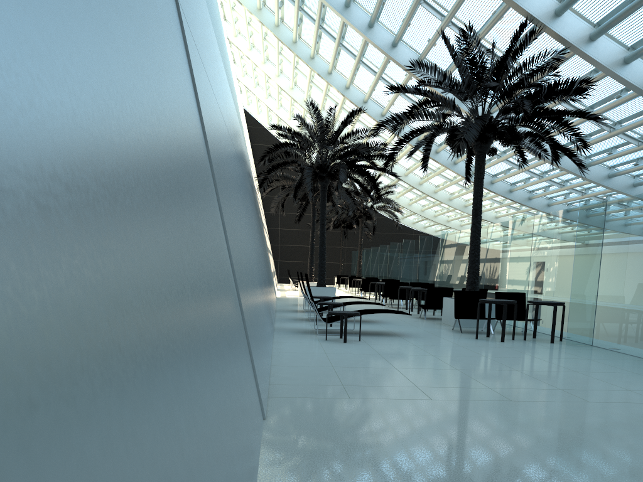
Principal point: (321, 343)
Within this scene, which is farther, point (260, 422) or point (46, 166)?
point (260, 422)

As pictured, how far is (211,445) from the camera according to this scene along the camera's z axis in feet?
6.60

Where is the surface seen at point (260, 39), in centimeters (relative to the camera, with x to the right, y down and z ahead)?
(-287, -1437, 2596)

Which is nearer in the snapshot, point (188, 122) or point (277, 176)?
point (188, 122)

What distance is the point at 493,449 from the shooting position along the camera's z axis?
3954mm

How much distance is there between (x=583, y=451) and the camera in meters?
3.98

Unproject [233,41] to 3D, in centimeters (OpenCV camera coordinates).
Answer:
(-462, -1579, 2864)

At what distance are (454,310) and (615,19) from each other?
6770 mm

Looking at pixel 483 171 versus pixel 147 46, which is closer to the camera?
pixel 147 46

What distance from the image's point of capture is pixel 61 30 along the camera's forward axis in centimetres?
122

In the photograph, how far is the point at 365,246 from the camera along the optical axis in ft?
142

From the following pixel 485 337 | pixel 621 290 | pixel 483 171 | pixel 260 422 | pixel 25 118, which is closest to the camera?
pixel 25 118

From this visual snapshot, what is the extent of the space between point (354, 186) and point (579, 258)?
863 inches

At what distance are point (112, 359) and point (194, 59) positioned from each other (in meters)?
4.10

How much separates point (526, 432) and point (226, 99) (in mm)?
8139

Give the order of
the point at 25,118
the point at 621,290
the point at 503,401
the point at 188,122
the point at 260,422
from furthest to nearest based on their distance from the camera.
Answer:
the point at 621,290 > the point at 503,401 > the point at 260,422 > the point at 188,122 > the point at 25,118

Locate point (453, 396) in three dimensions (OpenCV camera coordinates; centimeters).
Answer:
(135, 55, 563)

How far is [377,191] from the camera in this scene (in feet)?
59.2

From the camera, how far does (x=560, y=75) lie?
10.6 metres

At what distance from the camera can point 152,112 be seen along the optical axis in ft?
7.10

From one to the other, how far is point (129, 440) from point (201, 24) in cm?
671

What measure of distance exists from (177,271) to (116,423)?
1.04 meters

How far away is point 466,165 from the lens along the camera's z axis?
48.3 feet
